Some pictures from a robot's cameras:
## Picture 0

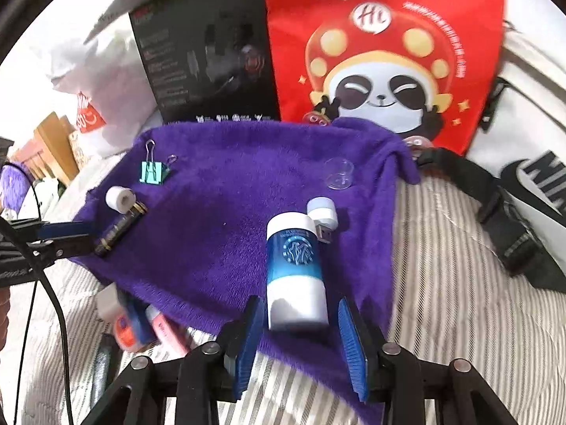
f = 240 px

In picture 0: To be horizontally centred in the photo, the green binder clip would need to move right.
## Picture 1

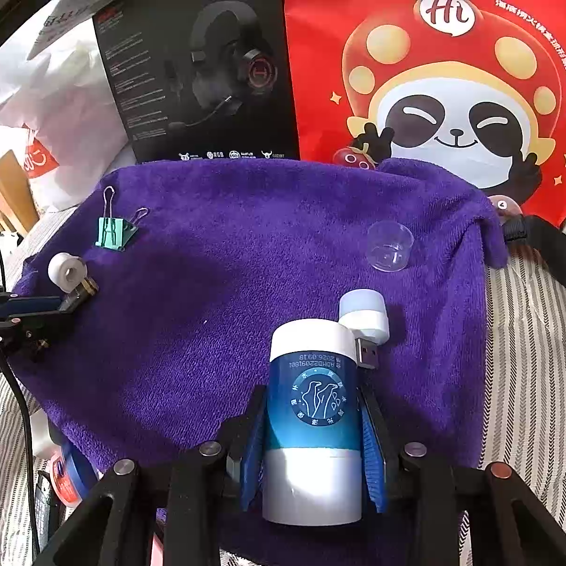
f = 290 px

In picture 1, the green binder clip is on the left.
